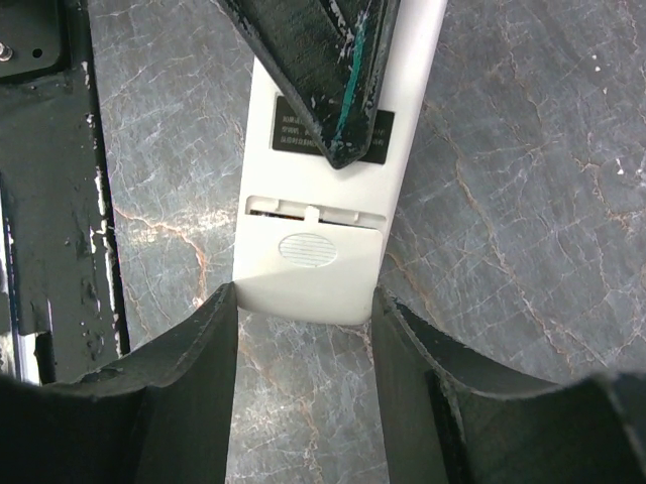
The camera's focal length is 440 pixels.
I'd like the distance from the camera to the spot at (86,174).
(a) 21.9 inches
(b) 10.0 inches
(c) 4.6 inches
b
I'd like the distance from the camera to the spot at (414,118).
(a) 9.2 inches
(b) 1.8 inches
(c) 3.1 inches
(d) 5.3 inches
d
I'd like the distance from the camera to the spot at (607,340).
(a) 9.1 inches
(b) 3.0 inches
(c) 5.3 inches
a
